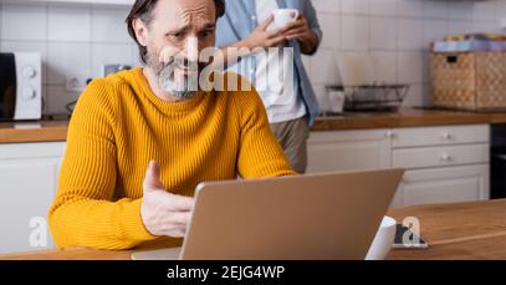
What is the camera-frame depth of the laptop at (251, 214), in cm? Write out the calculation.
Opposite edges: (131, 255), (390, 249)
Physical size across the view ≈ 31.1 cm
Size in the image = √((390 − 131)² + (255 − 249)²) = 259 px
Focal length ≈ 550 px
Depth = focal length × physical size ÷ size in the image = 550 × 31.1 ÷ 259 = 66.0 cm
